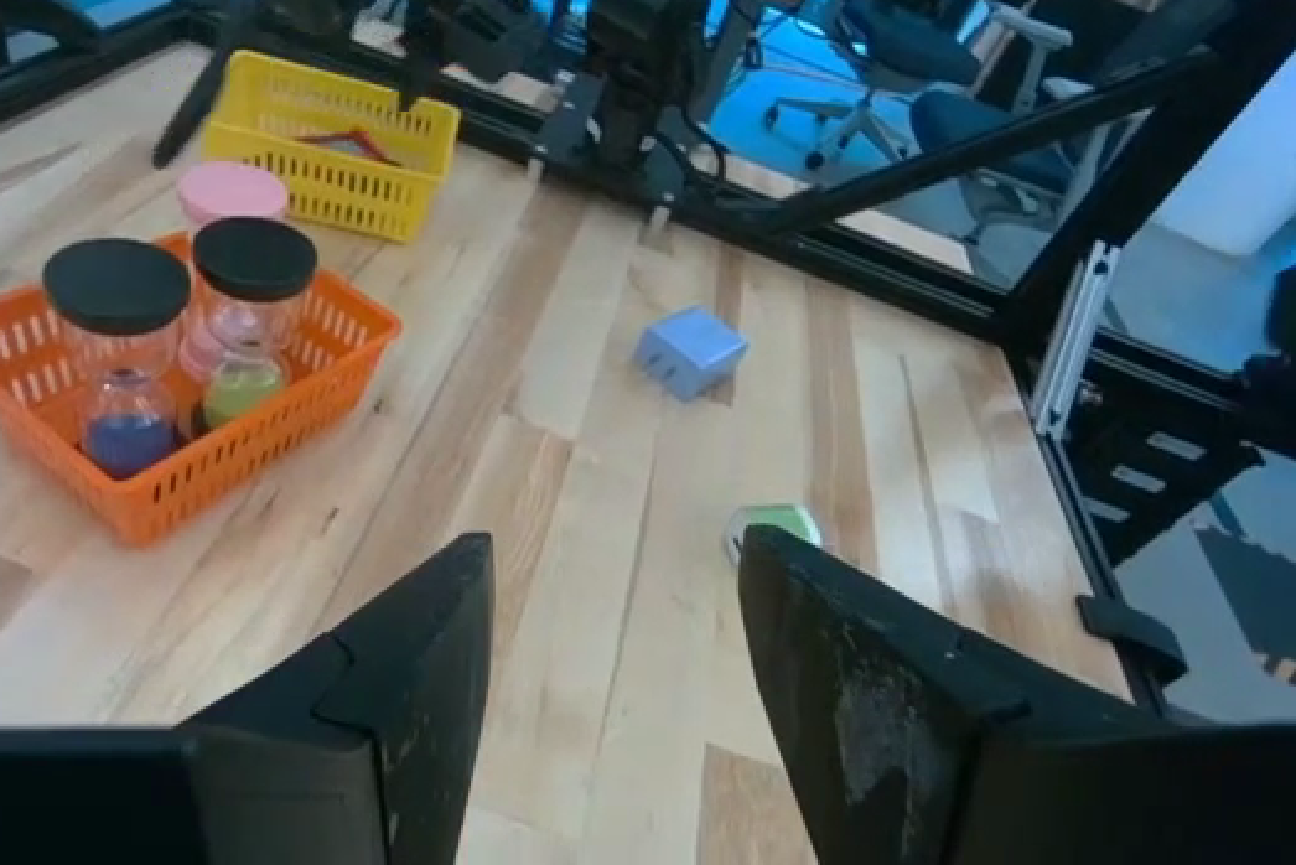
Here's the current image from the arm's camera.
If the picture were rotated 90 degrees to the right, would the pink cap seen at (226, 187) sit above or below the small blue block seen at (692, 348)? above
Which would be the incorrect pick if the instruction was 'take the one on the left in this view', the pink cap seen at (226, 187) or the small blue block seen at (692, 348)? the small blue block
